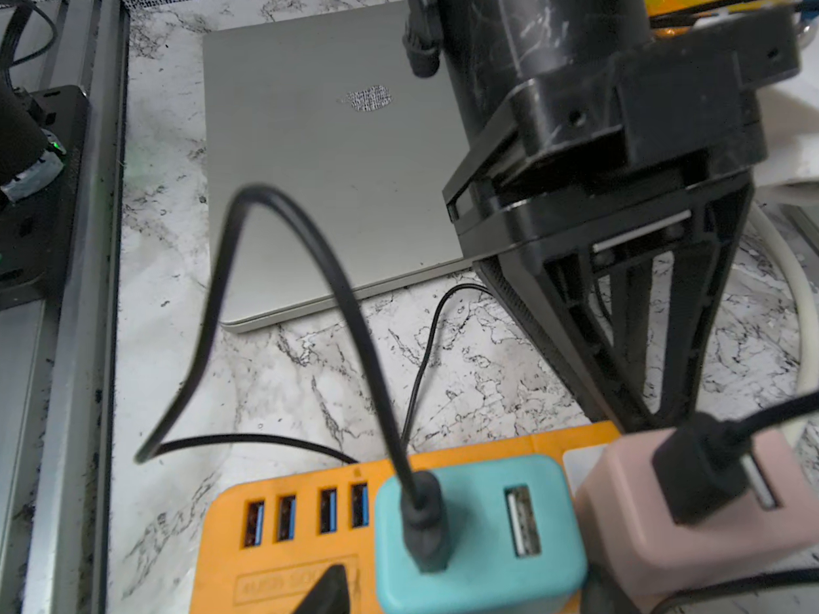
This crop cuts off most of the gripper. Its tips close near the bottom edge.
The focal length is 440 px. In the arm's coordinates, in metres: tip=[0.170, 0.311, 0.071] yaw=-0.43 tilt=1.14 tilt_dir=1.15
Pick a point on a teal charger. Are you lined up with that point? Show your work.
Teal charger: pixel (494, 546)
Spot straight below the gripper: (470, 593)
Error right in the image ≈ 0.004 m
Error up in the image ≈ 0.004 m
Image right, in the arm's axes = (cos(yaw), sin(yaw)) = (cos(-0.43), sin(-0.43)) = (0.909, -0.417)
Image up, in the arm's axes = (-sin(yaw), cos(yaw)) = (0.417, 0.909)
Move = error right × image right + error up × image up = 0.004 × (0.909, -0.417) + 0.004 × (0.417, 0.909) = (0.005, 0.002) m
New position = tip + move = (0.170, 0.311) + (0.005, 0.002) = (0.175, 0.313) m
Length of the move = √(0.005² + 0.002²) = 0.005 m
Lined up (within 0.02 m)? 0.005 < 0.02, so yes
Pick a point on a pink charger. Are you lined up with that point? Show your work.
Pink charger: pixel (740, 546)
Spot straight below the gripper: (470, 593)
Error right in the image ≈ 0.051 m
Error up in the image ≈ 0.005 m
Image right, in the arm's axes = (cos(yaw), sin(yaw)) = (cos(-0.43), sin(-0.43)) = (0.909, -0.417)
Image up, in the arm's axes = (-sin(yaw), cos(yaw)) = (0.417, 0.909)
Move = error right × image right + error up × image up = 0.051 × (0.909, -0.417) + 0.005 × (0.417, 0.909) = (0.048, -0.017) m
New position = tip + move = (0.170, 0.311) + (0.048, -0.017) = (0.218, 0.294) m
Length of the move = √(0.048² + (-0.017)²) = 0.051 m
Lined up (within 0.02 m)? 0.051 ≥ 0.02, so no
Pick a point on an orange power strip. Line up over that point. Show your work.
Orange power strip: pixel (289, 574)
Spot straight below the gripper: (470, 593)
Error right in the image ≈ -0.051 m
Error up in the image ≈ 0.008 m
Image right, in the arm's axes = (cos(yaw), sin(yaw)) = (cos(-0.43), sin(-0.43)) = (0.909, -0.417)
Image up, in the arm's axes = (-sin(yaw), cos(yaw)) = (0.417, 0.909)
Move = error right × image right + error up × image up = -0.051 × (0.909, -0.417) + 0.008 × (0.417, 0.909) = (-0.043, 0.029) m
New position = tip + move = (0.170, 0.311) + (-0.043, 0.029) = (0.127, 0.340) m
Length of the move = √((-0.043)² + 0.029²) = 0.052 m
Lined up before moving (within 0.02 m)? 0.052 ≥ 0.02, so no
